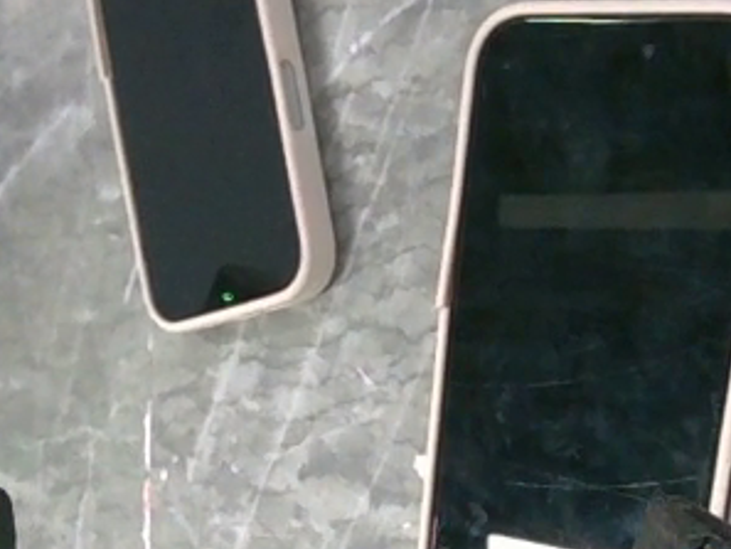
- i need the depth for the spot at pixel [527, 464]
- Roughly 0.239 m.
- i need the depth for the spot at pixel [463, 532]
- Roughly 0.251 m.
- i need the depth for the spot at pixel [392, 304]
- Roughly 0.279 m.
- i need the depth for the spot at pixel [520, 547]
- Roughly 0.240 m.
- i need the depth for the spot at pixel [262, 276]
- Roughly 0.294 m.
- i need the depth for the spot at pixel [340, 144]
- Roughly 0.288 m.
